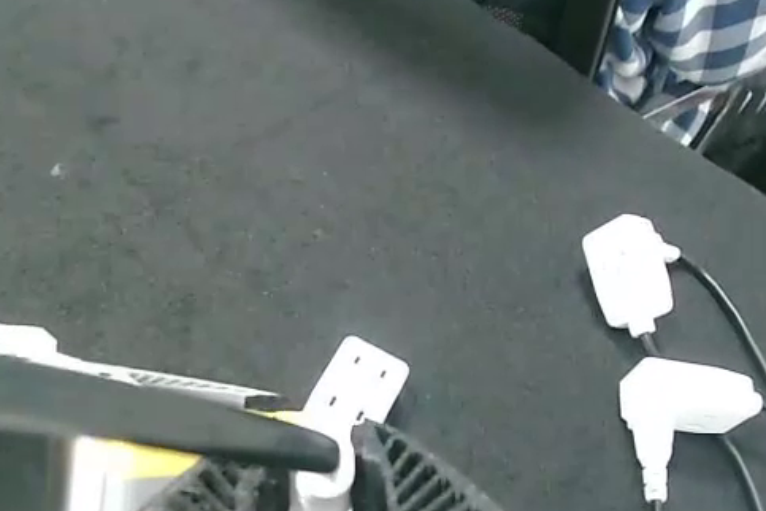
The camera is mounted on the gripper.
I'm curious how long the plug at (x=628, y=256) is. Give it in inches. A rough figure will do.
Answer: approx. 2 inches
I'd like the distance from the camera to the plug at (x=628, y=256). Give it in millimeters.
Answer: approx. 334 millimeters
